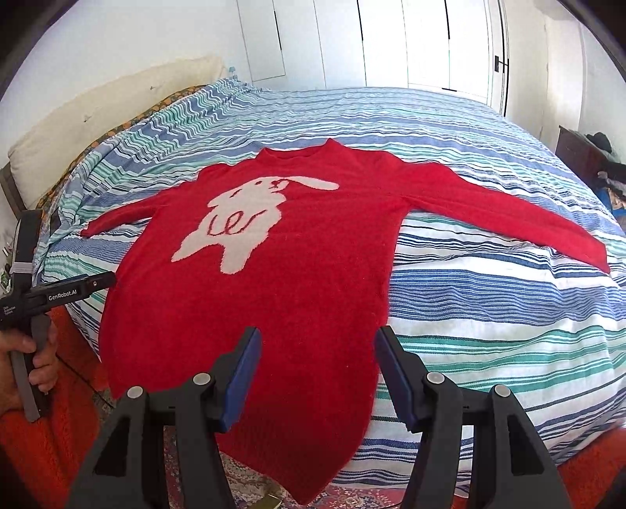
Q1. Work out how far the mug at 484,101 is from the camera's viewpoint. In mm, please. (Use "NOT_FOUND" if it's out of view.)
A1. NOT_FOUND

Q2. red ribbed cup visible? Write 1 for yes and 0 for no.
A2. 0

Q3. Do you see a red sweater anywhere? Write 1 for yes and 0 for no.
A3. 1

Q4. Judge whether the bed at 489,313 lies more than 77 mm away from the camera. Write 1 for yes and 0 for no. (Use "NOT_FOUND" if it's out of view.)
A4. 1

